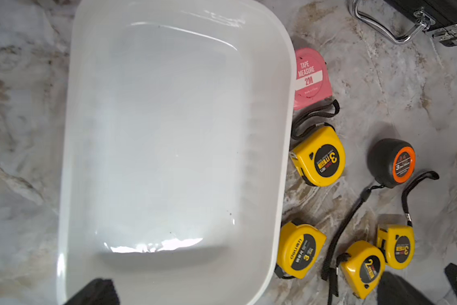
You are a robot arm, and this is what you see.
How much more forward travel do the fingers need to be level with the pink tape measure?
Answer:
approx. 8.9 inches
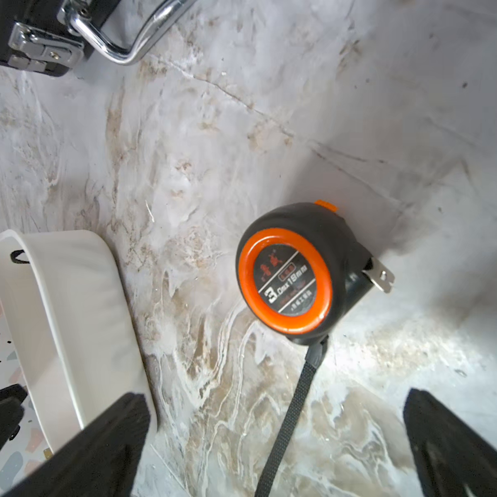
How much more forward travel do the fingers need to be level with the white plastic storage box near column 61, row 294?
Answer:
approx. 4.7 inches
